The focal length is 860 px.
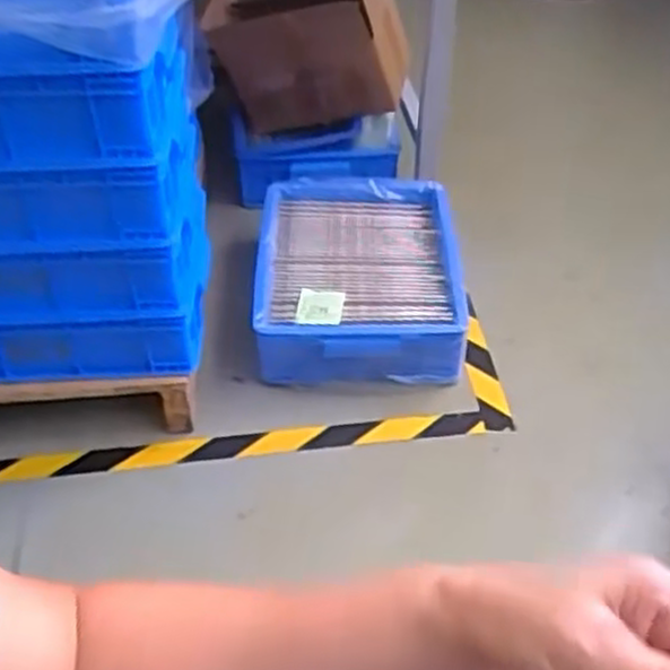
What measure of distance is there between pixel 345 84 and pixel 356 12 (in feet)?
0.508

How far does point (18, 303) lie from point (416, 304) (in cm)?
56.4

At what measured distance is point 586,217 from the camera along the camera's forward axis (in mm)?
2164

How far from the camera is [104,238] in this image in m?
1.053

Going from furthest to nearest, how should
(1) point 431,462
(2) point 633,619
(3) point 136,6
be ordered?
(1) point 431,462, (3) point 136,6, (2) point 633,619

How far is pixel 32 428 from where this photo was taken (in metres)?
1.249

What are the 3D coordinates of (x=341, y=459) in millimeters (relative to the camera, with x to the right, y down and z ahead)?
(11, 179, 1212)

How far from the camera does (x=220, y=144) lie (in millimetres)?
1977

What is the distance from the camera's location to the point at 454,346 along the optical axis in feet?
4.193

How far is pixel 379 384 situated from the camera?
4.329ft

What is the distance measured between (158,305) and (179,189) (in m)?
0.149

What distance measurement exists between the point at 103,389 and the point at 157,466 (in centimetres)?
12.9

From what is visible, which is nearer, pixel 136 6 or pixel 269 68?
pixel 136 6

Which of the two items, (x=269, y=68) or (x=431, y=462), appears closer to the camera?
(x=431, y=462)

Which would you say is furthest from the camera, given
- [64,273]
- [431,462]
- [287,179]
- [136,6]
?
[287,179]

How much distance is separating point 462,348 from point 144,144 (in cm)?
55.5

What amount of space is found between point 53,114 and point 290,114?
2.788ft

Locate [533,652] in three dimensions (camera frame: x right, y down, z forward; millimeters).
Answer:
(79, 127, 330)

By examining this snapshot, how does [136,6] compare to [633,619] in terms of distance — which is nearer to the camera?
[633,619]

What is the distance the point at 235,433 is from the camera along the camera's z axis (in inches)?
49.39

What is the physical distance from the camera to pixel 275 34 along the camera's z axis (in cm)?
160.9

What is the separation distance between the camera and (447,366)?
51.35 inches

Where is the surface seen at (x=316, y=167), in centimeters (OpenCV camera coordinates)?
(-3.0, -30.9, 167.2)
